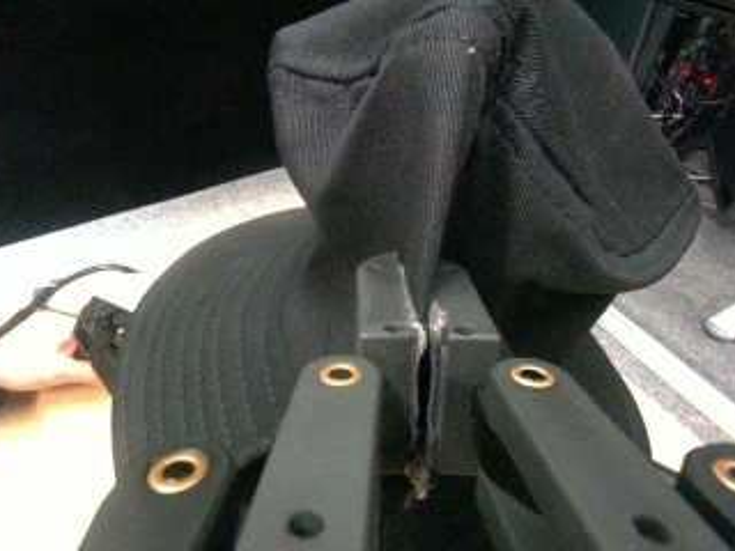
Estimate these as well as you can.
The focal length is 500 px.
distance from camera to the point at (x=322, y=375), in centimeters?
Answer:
7.3 centimeters
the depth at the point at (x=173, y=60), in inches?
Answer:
53.5 inches
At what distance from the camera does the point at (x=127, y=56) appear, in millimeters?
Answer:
1283 millimeters
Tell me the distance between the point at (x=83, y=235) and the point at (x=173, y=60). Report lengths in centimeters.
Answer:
56.9 centimeters
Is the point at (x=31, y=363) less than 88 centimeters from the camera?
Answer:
yes
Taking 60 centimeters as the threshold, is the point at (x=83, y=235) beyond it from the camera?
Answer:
yes
